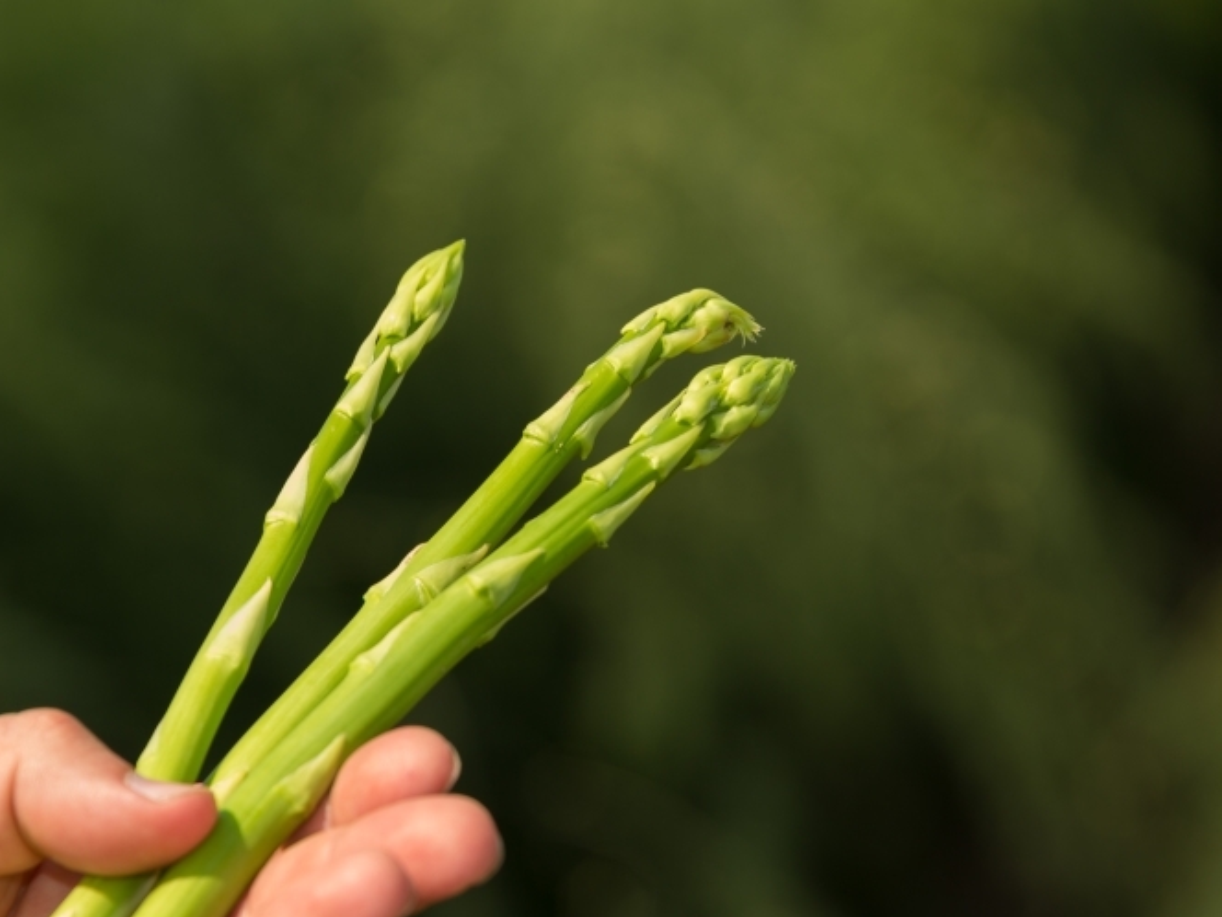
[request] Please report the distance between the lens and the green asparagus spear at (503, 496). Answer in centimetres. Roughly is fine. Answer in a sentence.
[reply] The camera is separated from the green asparagus spear at (503, 496) by 33 centimetres.
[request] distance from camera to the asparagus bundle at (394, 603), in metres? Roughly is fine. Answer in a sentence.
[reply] The distance from the camera to the asparagus bundle at (394, 603) is 0.32 metres.
